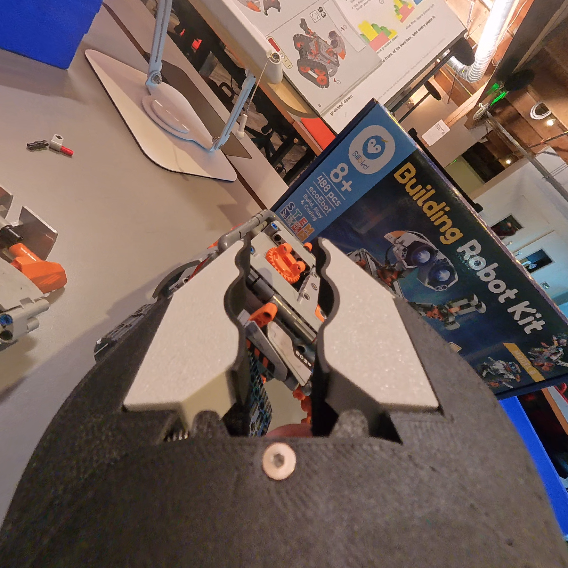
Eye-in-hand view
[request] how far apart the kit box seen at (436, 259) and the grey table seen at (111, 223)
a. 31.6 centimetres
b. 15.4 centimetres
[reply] a. 31.6 centimetres
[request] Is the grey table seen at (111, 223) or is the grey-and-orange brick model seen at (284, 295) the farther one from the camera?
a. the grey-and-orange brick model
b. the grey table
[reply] b. the grey table
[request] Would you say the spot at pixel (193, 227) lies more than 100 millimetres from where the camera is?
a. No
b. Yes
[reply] b. Yes
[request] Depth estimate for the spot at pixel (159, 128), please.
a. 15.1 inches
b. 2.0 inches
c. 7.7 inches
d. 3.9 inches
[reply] a. 15.1 inches
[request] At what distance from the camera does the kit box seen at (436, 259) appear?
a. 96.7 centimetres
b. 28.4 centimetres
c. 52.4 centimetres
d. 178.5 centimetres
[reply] b. 28.4 centimetres
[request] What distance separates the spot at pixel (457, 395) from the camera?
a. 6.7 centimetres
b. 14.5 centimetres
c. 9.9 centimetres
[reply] a. 6.7 centimetres
